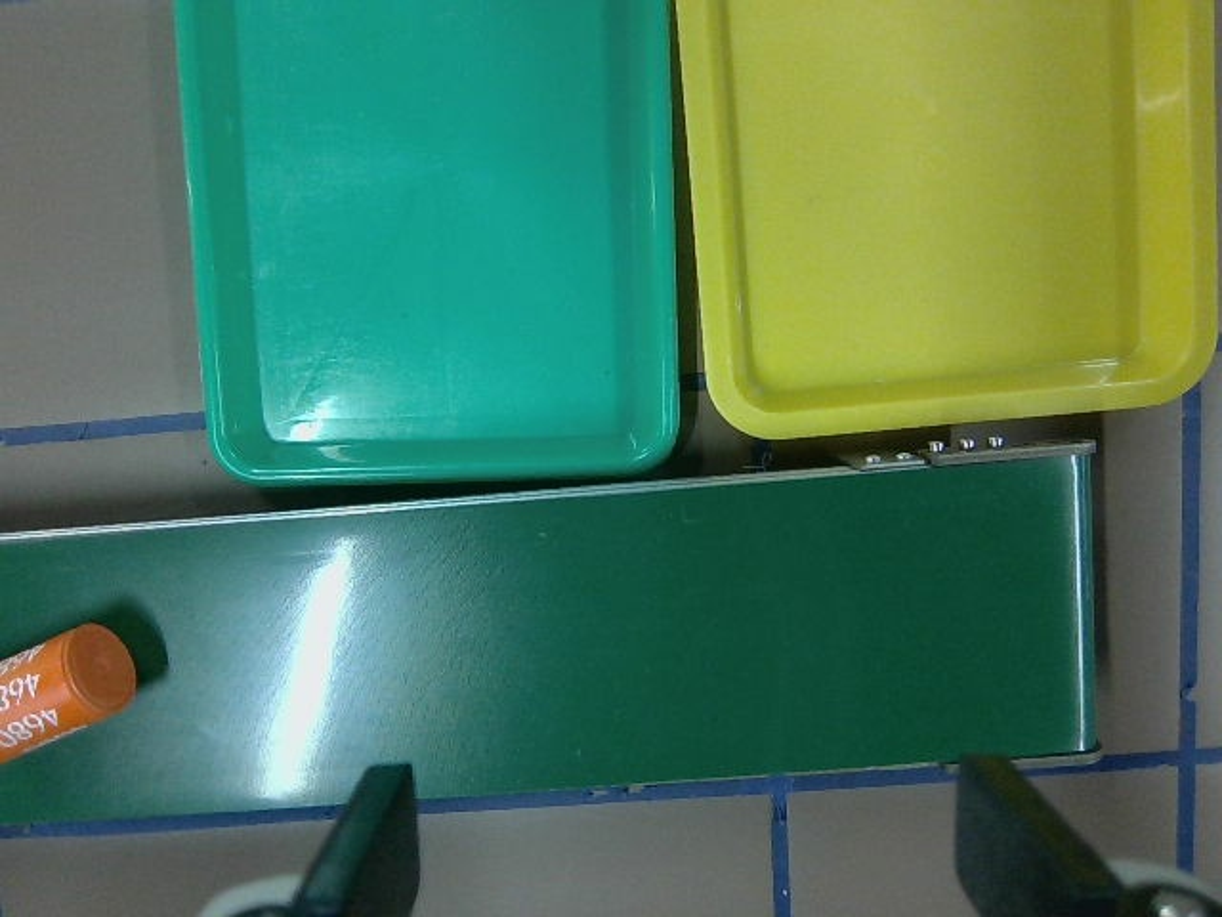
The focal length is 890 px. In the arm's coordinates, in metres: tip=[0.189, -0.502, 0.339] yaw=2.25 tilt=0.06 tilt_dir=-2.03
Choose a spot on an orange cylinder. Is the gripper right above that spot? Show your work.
Orange cylinder: pixel (73, 679)
Spot straight below the gripper: (654, 544)
Error right in the image ≈ -0.276 m
Error up in the image ≈ -0.057 m
Image right, in the arm's axes = (cos(yaw), sin(yaw)) = (cos(2.25), sin(2.25)) = (-0.628, 0.778)
Image up, in the arm's axes = (-sin(yaw), cos(yaw)) = (-0.778, -0.628)
Move = error right × image right + error up × image up = -0.276 × (-0.628, 0.778) + (-0.057) × (-0.778, -0.628) = (0.218, -0.179) m
Target = tip + move = (0.189, -0.502) + (0.218, -0.179) = (0.407, -0.681) m
Length of the move = √(0.218² + (-0.179)²) = 0.282 m
Lined up (within 0.02 m)? 0.282 ≥ 0.02, so no
